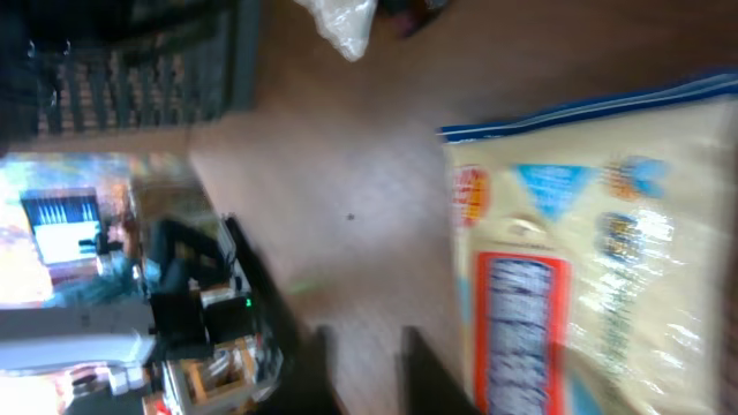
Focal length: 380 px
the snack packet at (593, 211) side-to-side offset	11.0 cm to the right
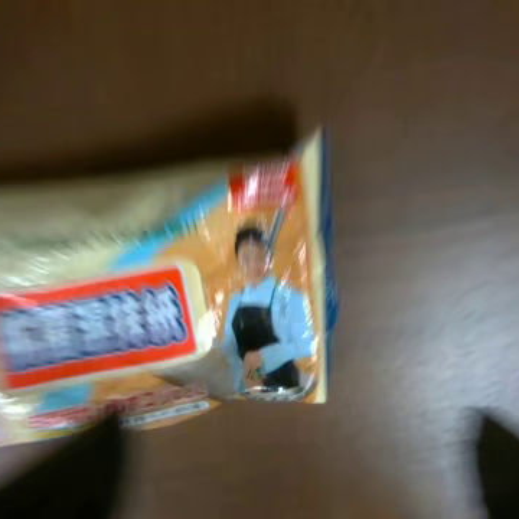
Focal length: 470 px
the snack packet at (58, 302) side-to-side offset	10.4 cm to the left
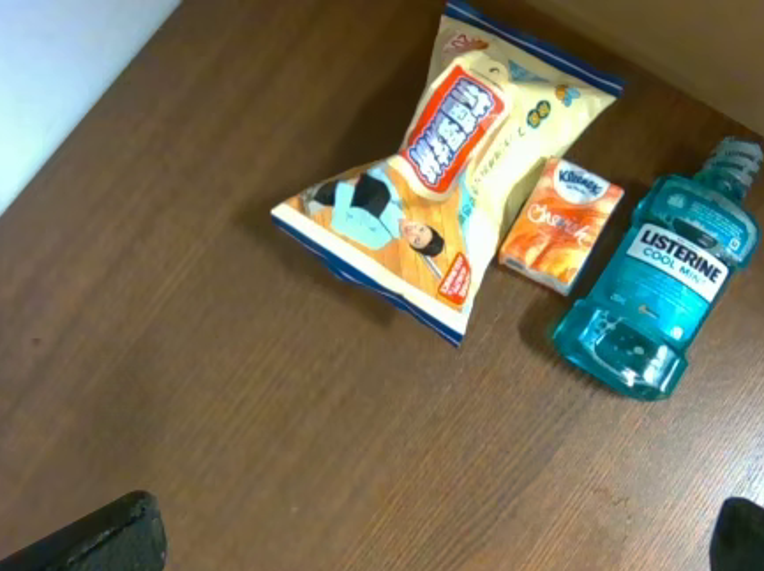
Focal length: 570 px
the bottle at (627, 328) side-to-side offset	11.3 cm to the right
